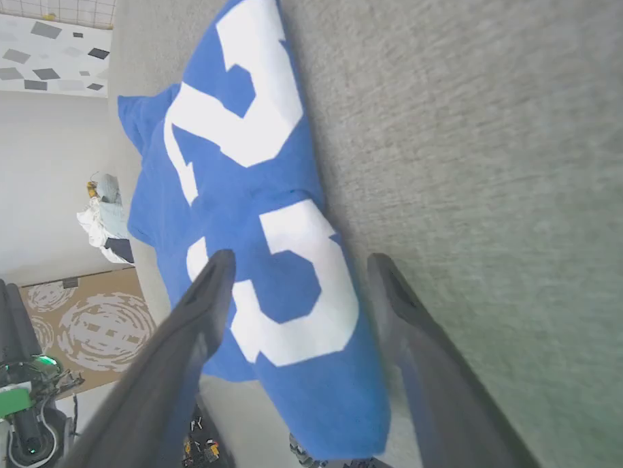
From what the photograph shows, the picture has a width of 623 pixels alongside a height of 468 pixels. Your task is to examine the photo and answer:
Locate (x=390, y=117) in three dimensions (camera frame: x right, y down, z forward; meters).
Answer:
(0.023, -0.034, 0.098)

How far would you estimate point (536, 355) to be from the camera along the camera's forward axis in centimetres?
8.3

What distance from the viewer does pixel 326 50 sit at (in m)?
0.111

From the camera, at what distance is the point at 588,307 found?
0.073 meters

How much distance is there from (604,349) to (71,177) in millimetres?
1793

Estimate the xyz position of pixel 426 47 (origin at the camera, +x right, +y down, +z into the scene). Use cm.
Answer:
(2.8, -4.6, 8.4)

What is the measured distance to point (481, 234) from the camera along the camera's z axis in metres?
0.086

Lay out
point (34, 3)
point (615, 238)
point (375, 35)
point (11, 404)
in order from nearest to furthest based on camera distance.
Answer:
1. point (615, 238)
2. point (375, 35)
3. point (11, 404)
4. point (34, 3)

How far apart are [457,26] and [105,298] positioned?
167.5 centimetres

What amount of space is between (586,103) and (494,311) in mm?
51

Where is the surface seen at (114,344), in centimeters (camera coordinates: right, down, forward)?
(-85.9, 48.3, 140.4)

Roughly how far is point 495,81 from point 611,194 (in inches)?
1.25

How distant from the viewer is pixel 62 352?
1.277m

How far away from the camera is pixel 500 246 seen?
8.3 centimetres

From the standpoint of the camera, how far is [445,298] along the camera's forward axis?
0.099m

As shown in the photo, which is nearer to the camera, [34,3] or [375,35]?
[375,35]

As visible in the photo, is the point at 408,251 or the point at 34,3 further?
the point at 34,3

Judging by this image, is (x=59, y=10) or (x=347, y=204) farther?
(x=59, y=10)

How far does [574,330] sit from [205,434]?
5.241 ft

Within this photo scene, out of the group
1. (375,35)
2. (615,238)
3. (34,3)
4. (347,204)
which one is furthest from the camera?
(34,3)

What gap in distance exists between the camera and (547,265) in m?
0.076

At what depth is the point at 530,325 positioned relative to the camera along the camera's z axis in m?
0.082

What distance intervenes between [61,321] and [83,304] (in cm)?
10.3
